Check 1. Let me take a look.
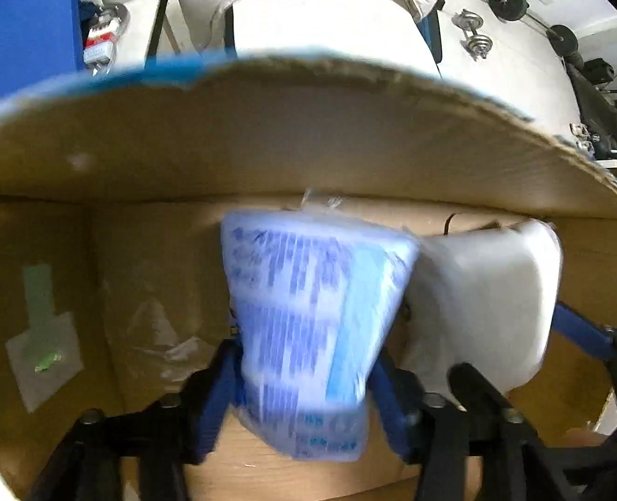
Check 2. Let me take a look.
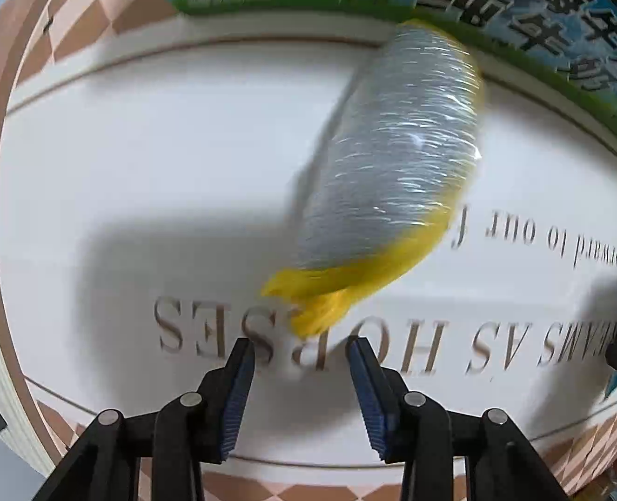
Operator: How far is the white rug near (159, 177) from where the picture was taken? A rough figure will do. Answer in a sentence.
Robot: The estimated depth of the white rug near (159, 177) from the camera is 4in.
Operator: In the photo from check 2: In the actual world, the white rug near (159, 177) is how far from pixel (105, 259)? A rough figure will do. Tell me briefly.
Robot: Straight-line distance, the white rug near (159, 177) to pixel (105, 259): 2in.
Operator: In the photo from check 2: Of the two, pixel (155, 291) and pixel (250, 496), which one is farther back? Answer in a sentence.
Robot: Of pixel (155, 291) and pixel (250, 496), the one with the larger depth is pixel (250, 496).
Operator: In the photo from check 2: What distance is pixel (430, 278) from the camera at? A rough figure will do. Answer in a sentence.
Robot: In camera coordinates, pixel (430, 278) has a depth of 4in.
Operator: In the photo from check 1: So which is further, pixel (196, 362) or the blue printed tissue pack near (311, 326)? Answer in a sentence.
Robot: Of the two, pixel (196, 362) and the blue printed tissue pack near (311, 326), the farther is pixel (196, 362).
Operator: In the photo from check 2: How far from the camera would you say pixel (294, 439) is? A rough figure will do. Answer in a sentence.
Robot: The camera is separated from pixel (294, 439) by 5in.
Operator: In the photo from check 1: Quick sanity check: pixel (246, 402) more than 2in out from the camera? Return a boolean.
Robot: true
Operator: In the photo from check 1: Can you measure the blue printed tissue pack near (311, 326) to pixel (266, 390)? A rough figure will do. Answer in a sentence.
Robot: The distance of the blue printed tissue pack near (311, 326) from pixel (266, 390) is about 1in.
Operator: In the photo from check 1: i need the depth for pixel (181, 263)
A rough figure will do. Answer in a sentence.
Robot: The camera depth at pixel (181, 263) is 5in.
